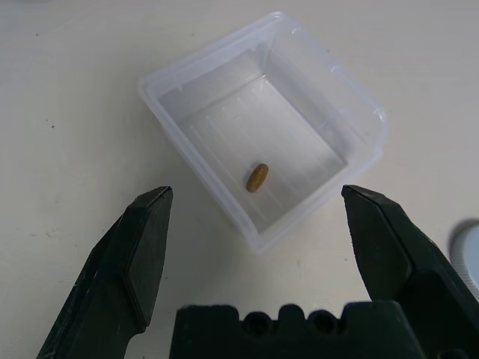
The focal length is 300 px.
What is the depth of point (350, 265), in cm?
17.0
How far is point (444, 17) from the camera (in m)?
0.26
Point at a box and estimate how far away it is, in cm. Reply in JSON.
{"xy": [224, 89], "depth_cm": 21.0}
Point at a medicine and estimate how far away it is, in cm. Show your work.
Position in the image: (257, 177)
Endpoints: (250, 192), (264, 164)
Apparent span = sqrt((264 - 250)^2 + (192 - 164)^2) = 31 px
Physical span: about 2.0 cm
Distance = focal length * physical span / apparent span = 300 * 2.0 / 31 = 19.4 cm
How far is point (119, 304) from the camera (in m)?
0.08
